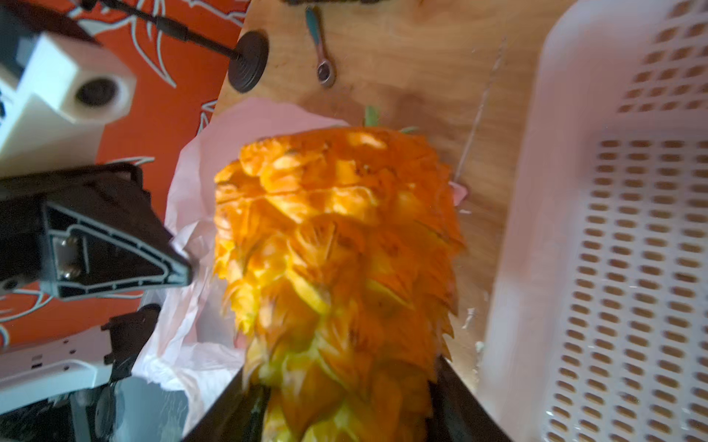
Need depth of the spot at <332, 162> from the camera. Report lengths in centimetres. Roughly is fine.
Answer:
8 cm
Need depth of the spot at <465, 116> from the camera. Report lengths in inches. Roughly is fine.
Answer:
10 in
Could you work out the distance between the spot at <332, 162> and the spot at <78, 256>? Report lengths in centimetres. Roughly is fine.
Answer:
18 cm
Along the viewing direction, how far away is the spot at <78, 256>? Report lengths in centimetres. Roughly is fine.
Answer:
15 cm
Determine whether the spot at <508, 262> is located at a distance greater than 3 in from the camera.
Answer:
Yes
